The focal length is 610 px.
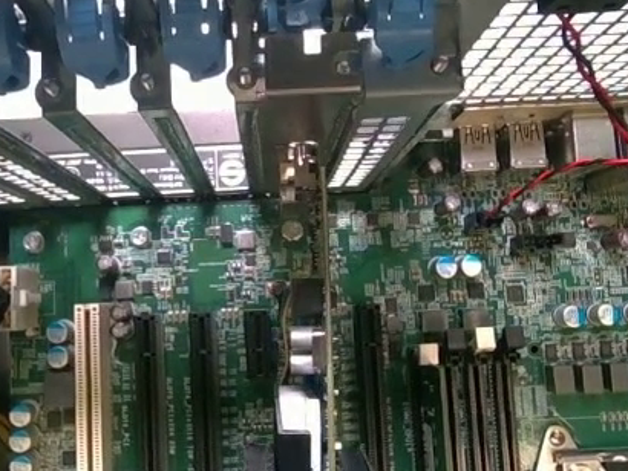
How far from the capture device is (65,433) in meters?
0.215

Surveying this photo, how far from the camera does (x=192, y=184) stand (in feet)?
0.670

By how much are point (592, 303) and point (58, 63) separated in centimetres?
20.5

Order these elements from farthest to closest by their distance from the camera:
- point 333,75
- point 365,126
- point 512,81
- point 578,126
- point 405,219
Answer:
point 405,219
point 578,126
point 512,81
point 365,126
point 333,75

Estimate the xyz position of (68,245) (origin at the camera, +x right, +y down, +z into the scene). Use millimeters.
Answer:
(-95, 4, 224)

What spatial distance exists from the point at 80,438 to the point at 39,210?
0.087m

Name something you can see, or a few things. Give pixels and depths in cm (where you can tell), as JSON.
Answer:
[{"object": "gpu", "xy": [302, 367]}, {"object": "green motherboard", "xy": [179, 260], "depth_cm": 22.8}]

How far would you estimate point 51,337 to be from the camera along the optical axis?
0.215m

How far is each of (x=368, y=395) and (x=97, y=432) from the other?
0.325 feet

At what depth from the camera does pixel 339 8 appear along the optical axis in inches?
4.90

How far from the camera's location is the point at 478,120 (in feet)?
0.708

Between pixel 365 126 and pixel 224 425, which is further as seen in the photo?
pixel 224 425

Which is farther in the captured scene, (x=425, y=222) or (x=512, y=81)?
(x=425, y=222)

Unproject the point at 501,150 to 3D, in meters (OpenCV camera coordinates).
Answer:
(0.069, -0.031, 0.230)

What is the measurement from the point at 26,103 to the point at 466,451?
187mm

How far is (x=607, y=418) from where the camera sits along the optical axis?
0.763 ft

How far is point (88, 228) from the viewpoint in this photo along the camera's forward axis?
0.741 ft

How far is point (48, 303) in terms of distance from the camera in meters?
0.221
